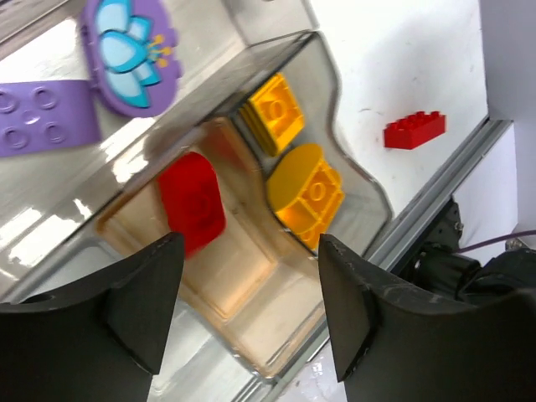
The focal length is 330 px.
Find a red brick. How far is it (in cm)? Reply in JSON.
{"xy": [191, 201], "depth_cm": 20.3}
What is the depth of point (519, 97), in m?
0.477
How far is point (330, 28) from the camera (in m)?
0.270
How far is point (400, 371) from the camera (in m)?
0.063
